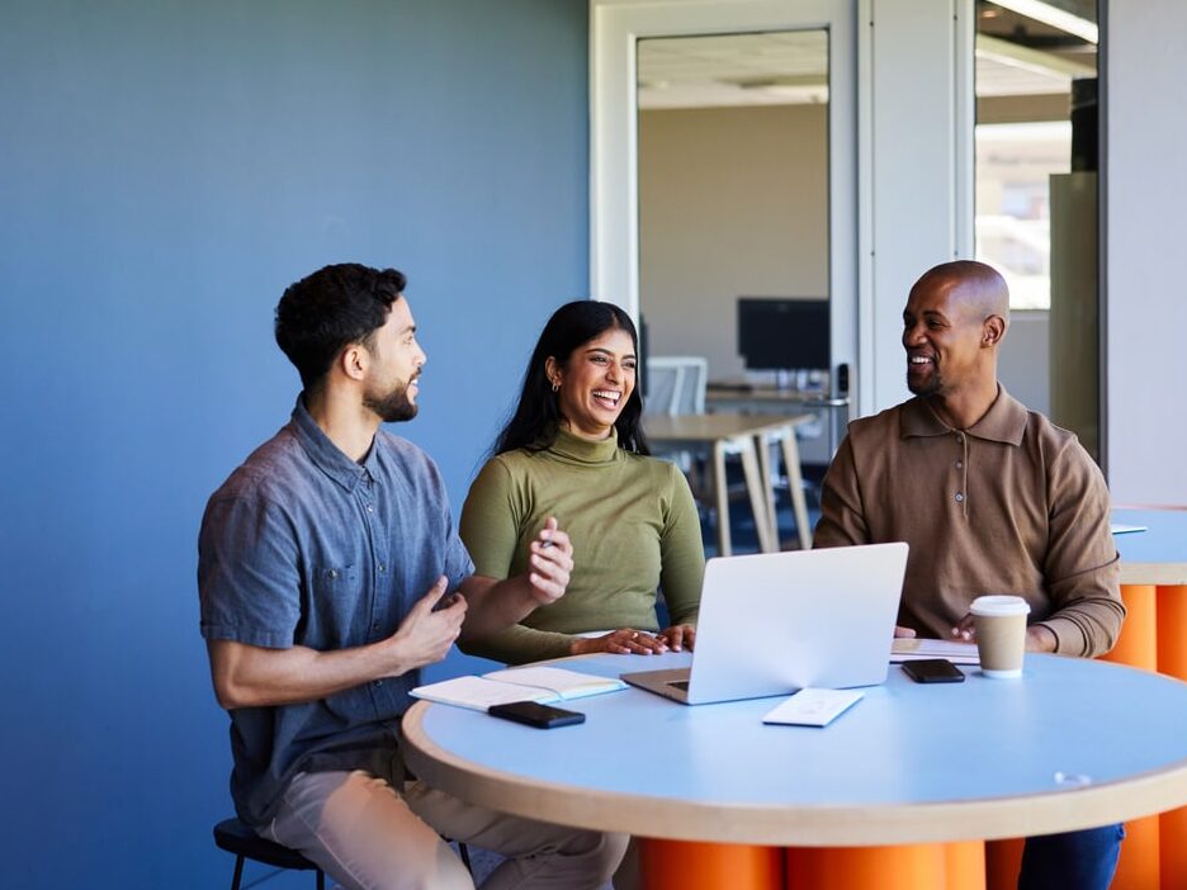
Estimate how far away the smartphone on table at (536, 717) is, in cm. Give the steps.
Edges: (496, 705), (578, 724)
Physical size ~ 10.4 cm
Size in pixels = sqrt((578 - 496)**2 + (724 - 705)**2) = 84 px
Focal length ~ 1600 px
Distance from the camera = focal length * physical size / size in pixels = 1600 * 10.4 / 84 = 198.1 cm
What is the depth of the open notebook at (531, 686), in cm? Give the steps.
Edges: (418, 699), (608, 677)
Physical size ~ 25.7 cm
Size in pixels = sqrt((608 - 418)**2 + (699 - 677)**2) = 191 px
Distance from the camera = focal length * physical size / size in pixels = 1600 * 25.7 / 191 = 215.3 cm
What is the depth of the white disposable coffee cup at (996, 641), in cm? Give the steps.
Edges: (999, 595), (999, 676)
Physical size ~ 11.2 cm
Size in pixels = 676 - 595 = 81 px
Distance from the camera = focal length * physical size / size in pixels = 1600 * 11.2 / 81 = 221.2 cm
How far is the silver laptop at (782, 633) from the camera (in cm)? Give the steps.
Edges: (621, 676), (892, 649)
Physical size ~ 34.4 cm
Size in pixels = sqrt((892 - 621)**2 + (676 - 649)**2) = 272 px
Distance from the camera = focal length * physical size / size in pixels = 1600 * 34.4 / 272 = 202.4 cm
